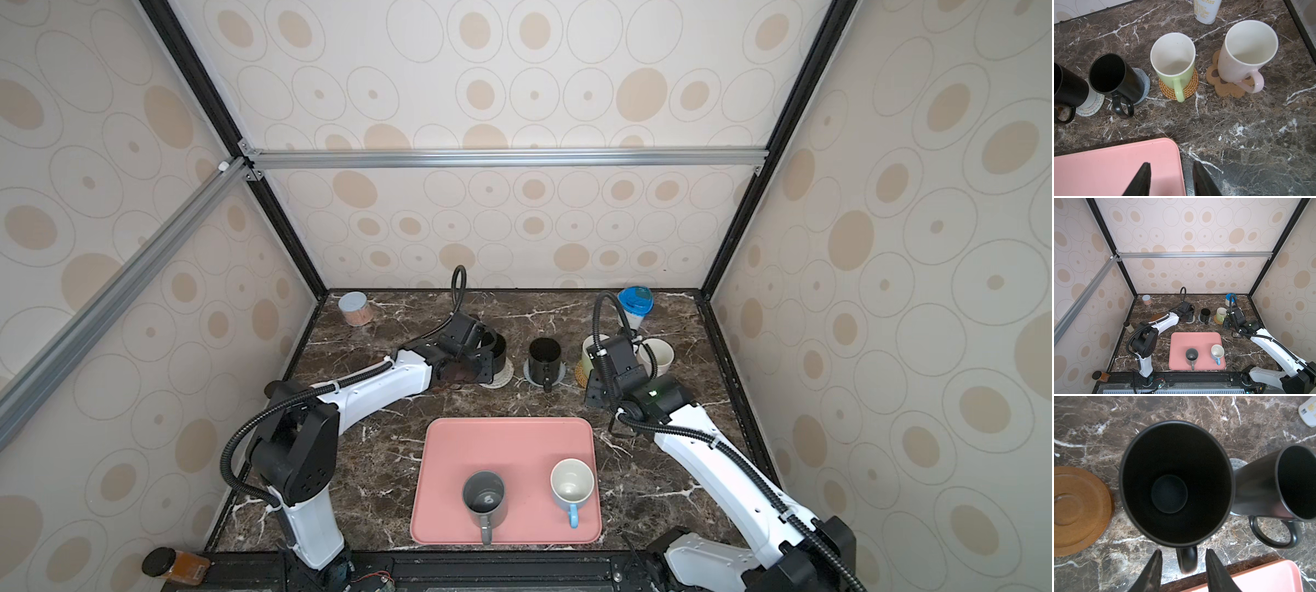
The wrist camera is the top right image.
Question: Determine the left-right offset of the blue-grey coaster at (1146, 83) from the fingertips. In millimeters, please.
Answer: left 72

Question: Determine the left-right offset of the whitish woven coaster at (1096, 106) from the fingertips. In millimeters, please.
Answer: left 211

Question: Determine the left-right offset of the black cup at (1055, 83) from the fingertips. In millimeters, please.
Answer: left 291

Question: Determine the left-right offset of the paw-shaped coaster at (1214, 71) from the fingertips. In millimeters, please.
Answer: right 107

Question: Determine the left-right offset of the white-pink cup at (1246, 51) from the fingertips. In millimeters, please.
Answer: right 158

